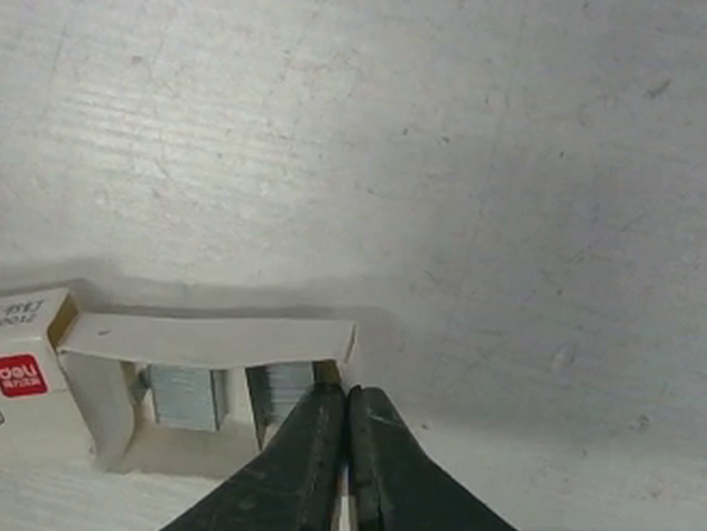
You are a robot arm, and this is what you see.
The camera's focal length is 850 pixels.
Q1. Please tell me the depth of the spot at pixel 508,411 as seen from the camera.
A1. 16.3 centimetres

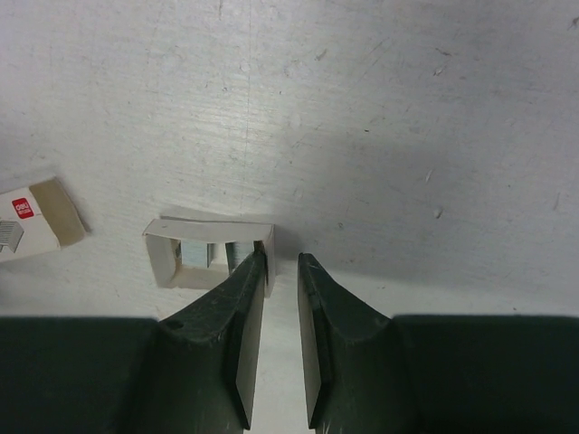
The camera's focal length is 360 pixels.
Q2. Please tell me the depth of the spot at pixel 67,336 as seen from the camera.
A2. 3.2 centimetres

